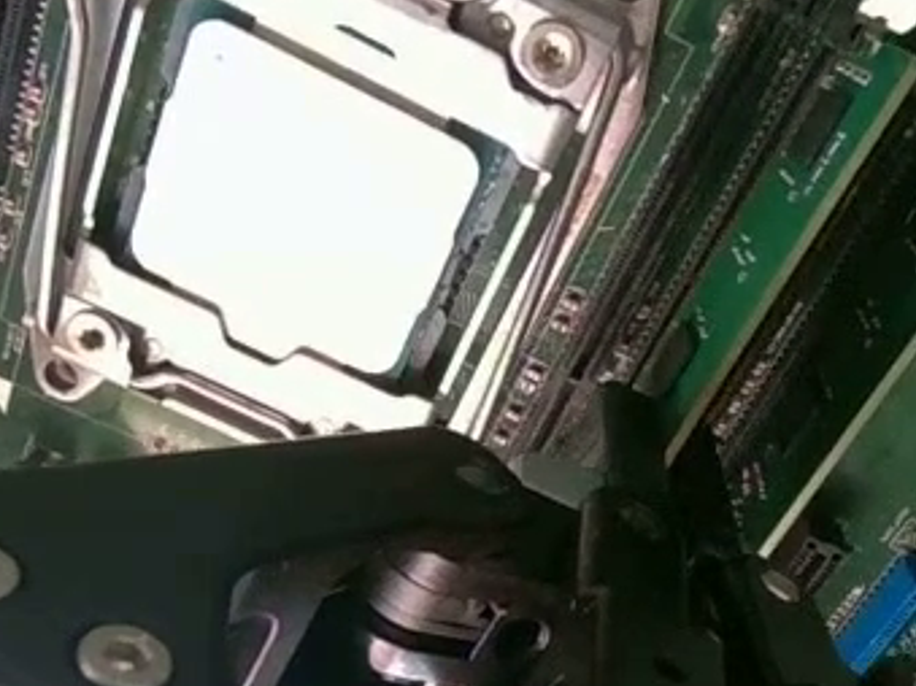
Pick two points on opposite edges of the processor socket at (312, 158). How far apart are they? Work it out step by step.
Real size ≈ 7.8 cm
Edge pixels: (63, 111), (591, 211)
Apparent size = sqrt((591 - 63)^2 + (211 - 111)^2) = 537 px
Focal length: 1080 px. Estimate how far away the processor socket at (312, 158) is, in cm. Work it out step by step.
Depth = focal length * real size / apparent size = 1080 * 7.8 / 537 = 15.7 cm
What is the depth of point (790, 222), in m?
0.144
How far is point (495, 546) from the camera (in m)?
0.118
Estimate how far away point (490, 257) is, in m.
0.159
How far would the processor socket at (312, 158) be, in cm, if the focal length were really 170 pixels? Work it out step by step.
Depth = focal length * real size / apparent size = 170 * 7.8 / 537 = 2.5 cm
